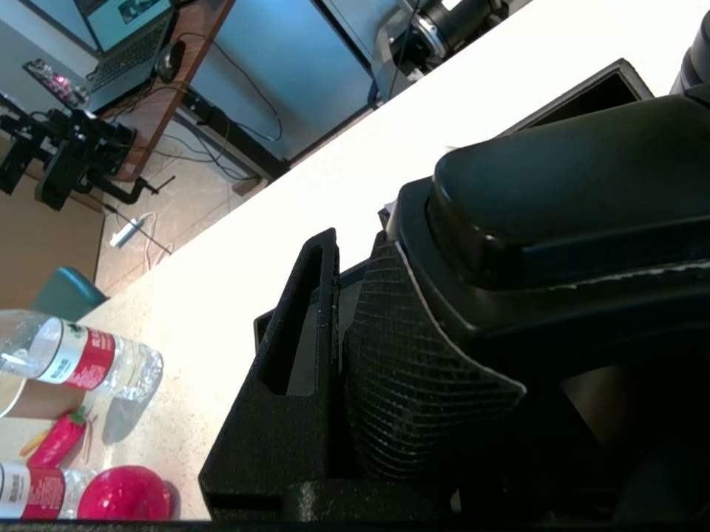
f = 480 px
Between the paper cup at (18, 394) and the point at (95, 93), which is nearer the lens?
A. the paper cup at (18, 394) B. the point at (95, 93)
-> A
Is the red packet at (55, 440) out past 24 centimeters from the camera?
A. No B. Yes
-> B
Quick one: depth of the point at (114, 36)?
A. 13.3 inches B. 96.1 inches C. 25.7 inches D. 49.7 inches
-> D
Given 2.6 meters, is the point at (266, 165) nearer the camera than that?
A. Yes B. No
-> A
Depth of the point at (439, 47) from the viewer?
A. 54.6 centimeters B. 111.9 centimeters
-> B
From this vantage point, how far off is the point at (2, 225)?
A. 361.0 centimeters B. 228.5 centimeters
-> B
